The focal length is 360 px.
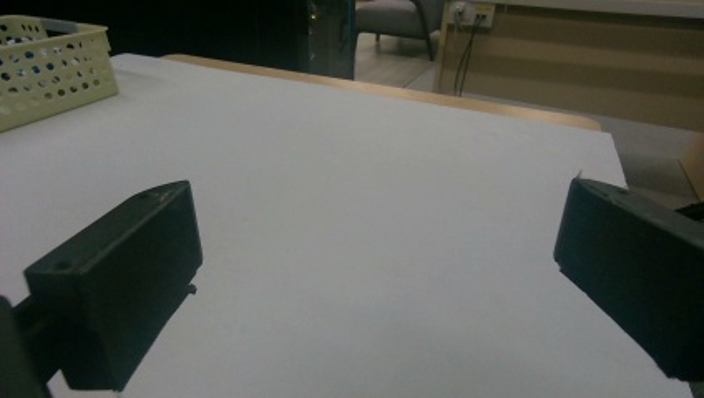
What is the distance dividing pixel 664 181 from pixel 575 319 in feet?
6.53

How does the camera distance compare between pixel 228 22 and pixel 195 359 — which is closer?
pixel 195 359

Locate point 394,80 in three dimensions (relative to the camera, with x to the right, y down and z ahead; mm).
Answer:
(340, -934, 2842)

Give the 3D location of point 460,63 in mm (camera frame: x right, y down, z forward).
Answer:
(463, -572, 1521)

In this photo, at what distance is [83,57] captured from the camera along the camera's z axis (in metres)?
0.44

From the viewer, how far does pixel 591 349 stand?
0.617ft

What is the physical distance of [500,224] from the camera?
274 mm

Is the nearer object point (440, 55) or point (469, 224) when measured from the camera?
point (469, 224)

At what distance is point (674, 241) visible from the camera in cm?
6.1

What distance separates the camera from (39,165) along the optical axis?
1.110 feet

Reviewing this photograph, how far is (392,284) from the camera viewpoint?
224 millimetres

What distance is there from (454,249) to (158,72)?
0.56m

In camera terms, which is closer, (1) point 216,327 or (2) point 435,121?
(1) point 216,327

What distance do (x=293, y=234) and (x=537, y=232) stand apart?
0.18 meters

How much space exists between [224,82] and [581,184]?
554 mm

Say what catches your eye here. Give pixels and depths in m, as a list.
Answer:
- basket (57, 67): 0.420 m

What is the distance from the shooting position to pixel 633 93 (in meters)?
1.32

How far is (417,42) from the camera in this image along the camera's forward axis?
3.98 metres
